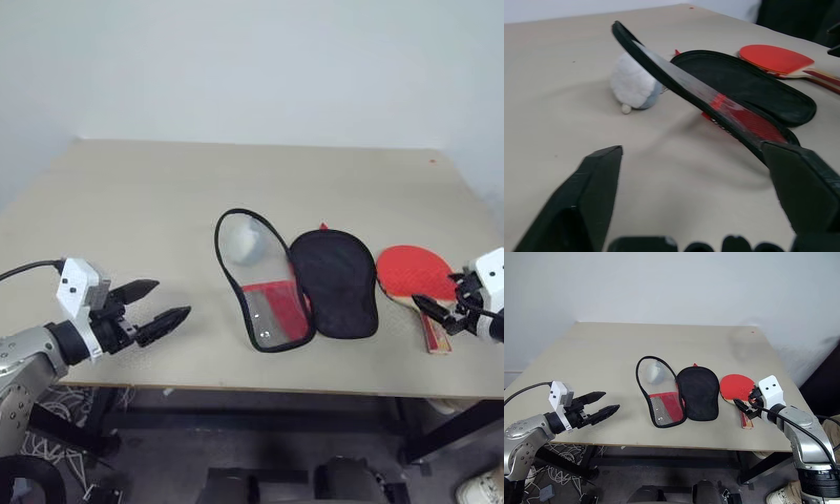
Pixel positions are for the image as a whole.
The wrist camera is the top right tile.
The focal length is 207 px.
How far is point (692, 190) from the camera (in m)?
0.17
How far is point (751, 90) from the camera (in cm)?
31.5
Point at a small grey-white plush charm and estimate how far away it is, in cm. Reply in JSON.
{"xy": [636, 84], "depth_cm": 21.4}
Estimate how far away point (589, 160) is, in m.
0.08
